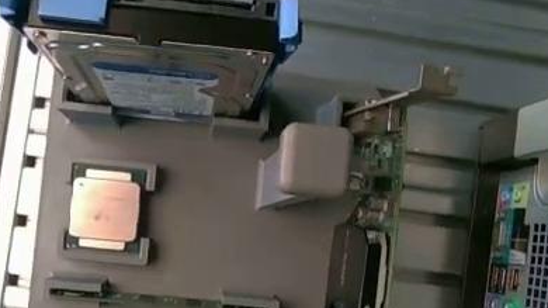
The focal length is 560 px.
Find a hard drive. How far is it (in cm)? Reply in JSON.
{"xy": [141, 51], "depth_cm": 22.9}
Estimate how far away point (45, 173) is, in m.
0.363
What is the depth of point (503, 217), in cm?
34.9
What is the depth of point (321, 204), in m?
0.365
